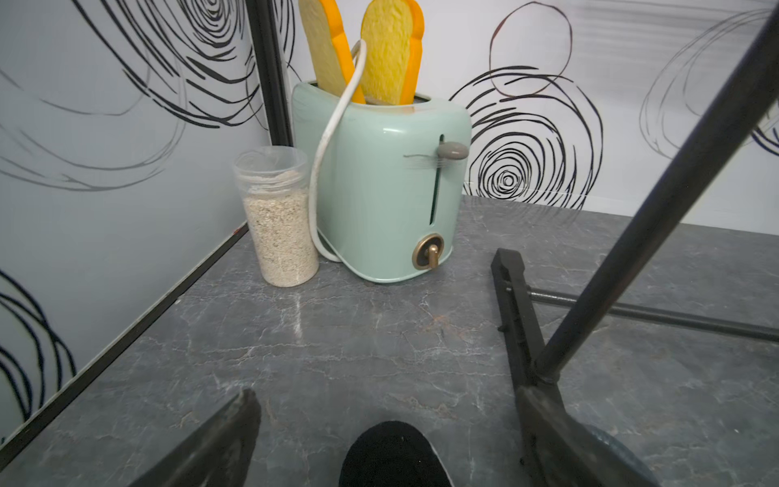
**From the tips of the fingers, how far is it to the mint toaster at (379, 189)?**
0.161 m

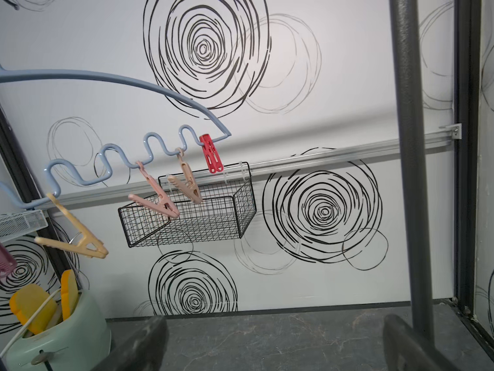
**From the tips of the fingers, how far is it to the black garment rail at (410, 170)?**
0.136 m

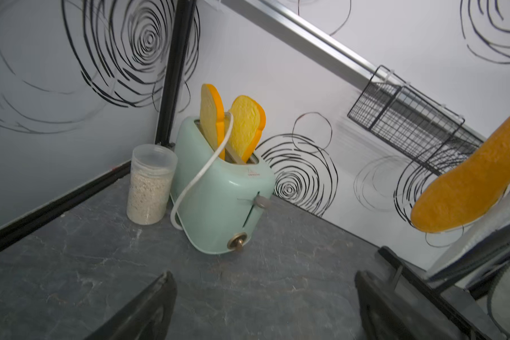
**From the tips of the fingers, how far is it to the orange insole at (477, 173)?**
0.370 m

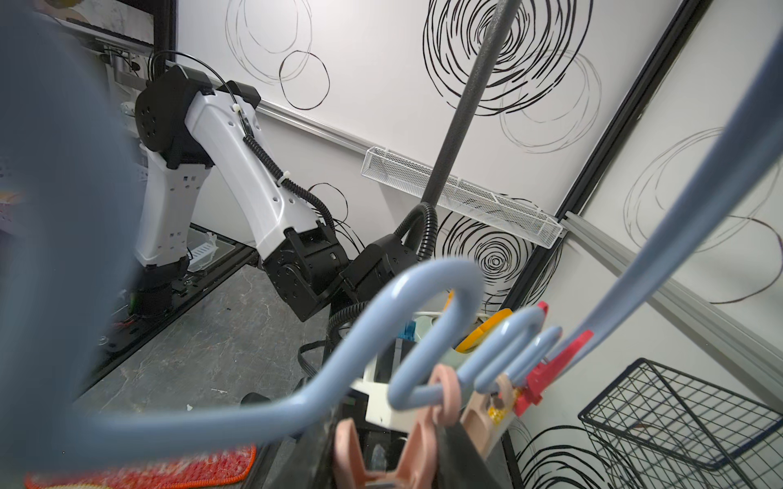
**From the tips of the fingers, how far is it to the pink plastic peg at (423, 423)?**
0.026 m

